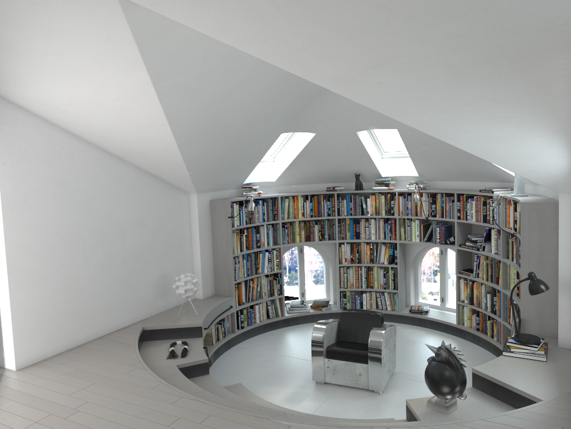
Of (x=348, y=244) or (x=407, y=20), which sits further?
(x=348, y=244)

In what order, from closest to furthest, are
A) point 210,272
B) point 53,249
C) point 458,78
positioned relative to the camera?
1. point 458,78
2. point 53,249
3. point 210,272

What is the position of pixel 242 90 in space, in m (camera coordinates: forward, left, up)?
(4.74, 0.41, 1.04)

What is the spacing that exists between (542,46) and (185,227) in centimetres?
508

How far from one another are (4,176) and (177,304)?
2853 mm

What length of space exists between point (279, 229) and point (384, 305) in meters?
2.03

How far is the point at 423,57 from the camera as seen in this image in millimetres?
2912

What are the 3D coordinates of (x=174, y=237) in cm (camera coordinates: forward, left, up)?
(656, 148, -50)

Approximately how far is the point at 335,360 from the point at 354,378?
10.8 inches

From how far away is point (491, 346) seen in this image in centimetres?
634

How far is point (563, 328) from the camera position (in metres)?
4.69

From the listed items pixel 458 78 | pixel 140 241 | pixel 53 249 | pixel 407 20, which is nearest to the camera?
pixel 407 20

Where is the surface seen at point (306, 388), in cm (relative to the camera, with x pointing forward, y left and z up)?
(559, -24, -213)

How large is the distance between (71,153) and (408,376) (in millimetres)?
4523

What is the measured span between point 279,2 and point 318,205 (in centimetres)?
524

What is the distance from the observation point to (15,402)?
4053mm

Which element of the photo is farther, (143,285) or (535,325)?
(143,285)

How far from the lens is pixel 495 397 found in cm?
414

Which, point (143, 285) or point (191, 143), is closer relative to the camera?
point (191, 143)

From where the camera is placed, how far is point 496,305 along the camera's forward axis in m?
6.26

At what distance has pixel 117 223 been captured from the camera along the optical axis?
5.74 metres

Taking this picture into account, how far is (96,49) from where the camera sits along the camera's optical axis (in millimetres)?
3453

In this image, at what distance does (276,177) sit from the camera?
7613 mm
